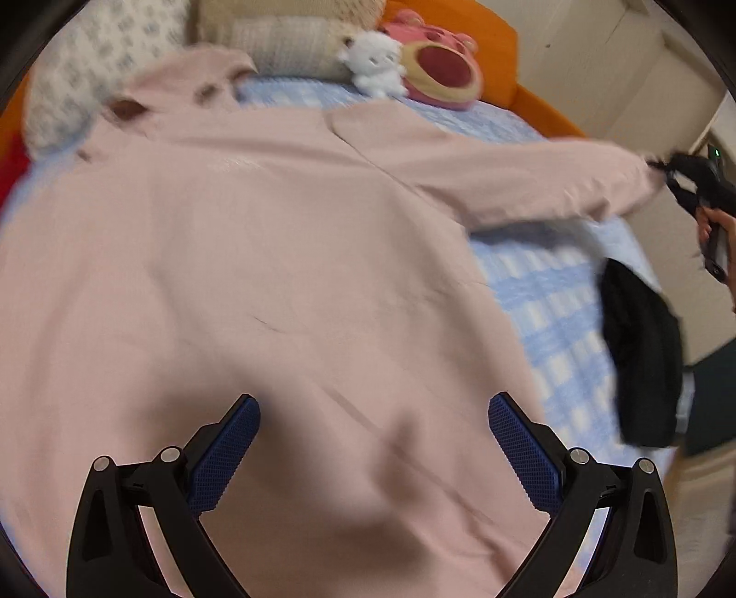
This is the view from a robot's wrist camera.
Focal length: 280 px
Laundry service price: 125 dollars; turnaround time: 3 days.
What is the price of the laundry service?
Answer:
The laundry service costs 125 dollars.
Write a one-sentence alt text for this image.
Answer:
A pale pink hooded garment lies across a bed with pillows and plush toys at the far end, seen between two gripper fingers.
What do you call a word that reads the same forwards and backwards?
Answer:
A palindrome
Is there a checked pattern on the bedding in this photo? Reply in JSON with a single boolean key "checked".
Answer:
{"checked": true}
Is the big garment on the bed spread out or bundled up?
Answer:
Spread out
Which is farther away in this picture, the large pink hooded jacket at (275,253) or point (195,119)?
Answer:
point (195,119)
